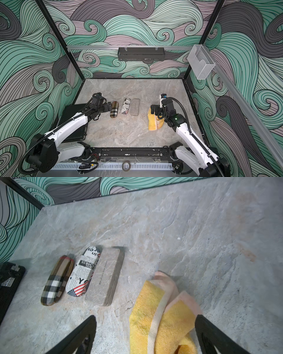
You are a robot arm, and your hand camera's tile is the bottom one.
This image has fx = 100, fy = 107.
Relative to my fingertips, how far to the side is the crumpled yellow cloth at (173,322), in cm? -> right by 4.5 centimeters
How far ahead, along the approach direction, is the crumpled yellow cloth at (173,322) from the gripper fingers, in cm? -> 5.2 centimeters
